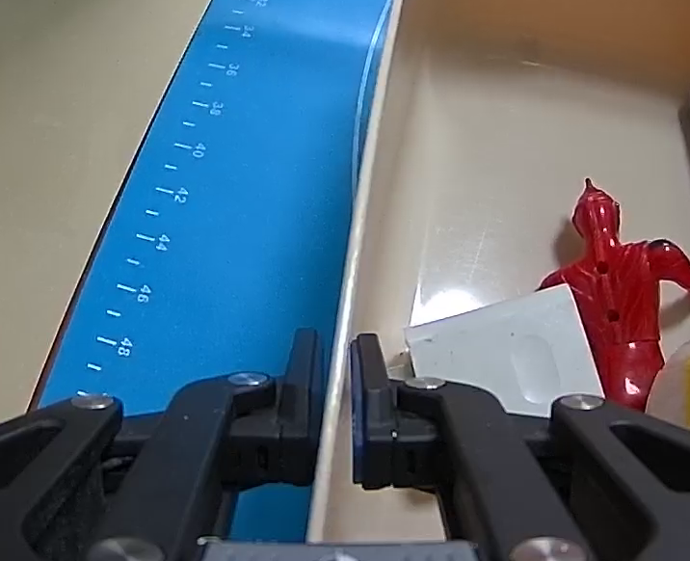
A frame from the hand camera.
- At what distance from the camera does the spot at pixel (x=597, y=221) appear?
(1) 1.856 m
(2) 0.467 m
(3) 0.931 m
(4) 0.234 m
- 4
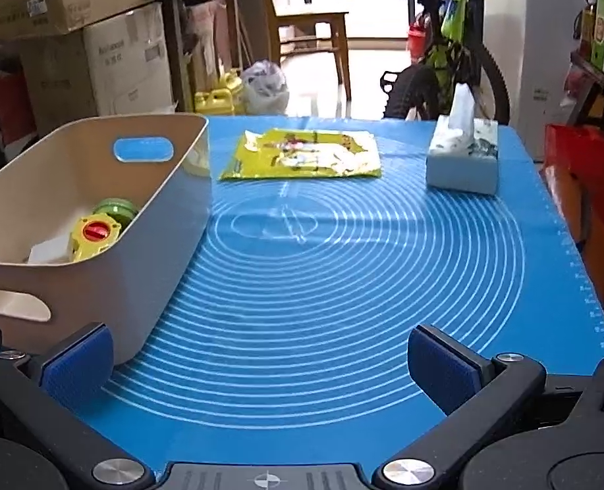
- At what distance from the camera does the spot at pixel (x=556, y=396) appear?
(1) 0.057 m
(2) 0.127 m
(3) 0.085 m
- 3
